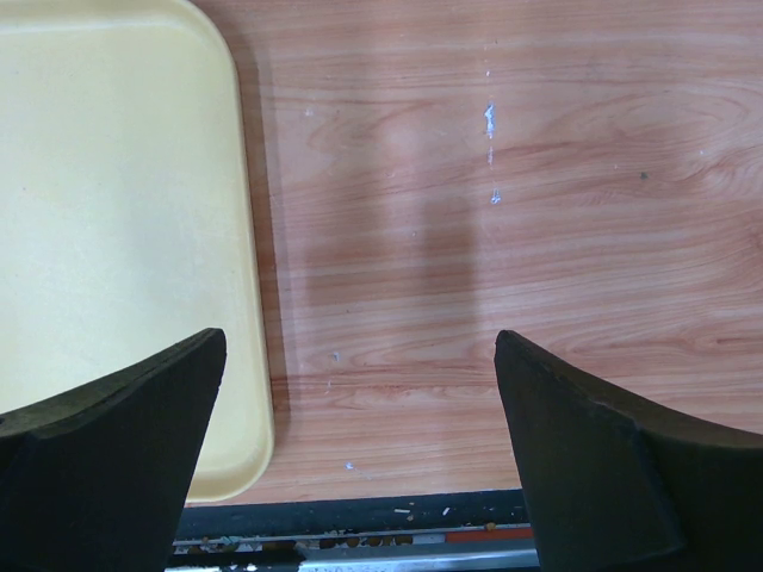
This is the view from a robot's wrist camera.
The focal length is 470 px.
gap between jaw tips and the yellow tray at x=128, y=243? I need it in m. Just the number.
0.124
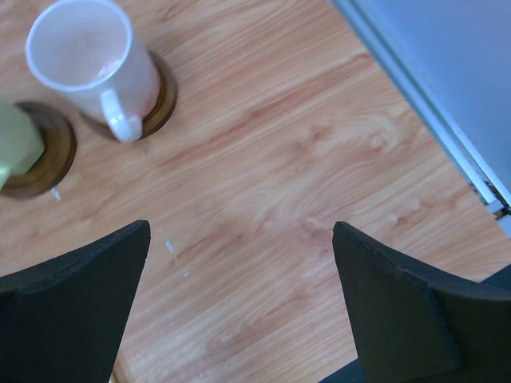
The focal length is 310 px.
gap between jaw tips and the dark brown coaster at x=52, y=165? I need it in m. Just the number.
0.274
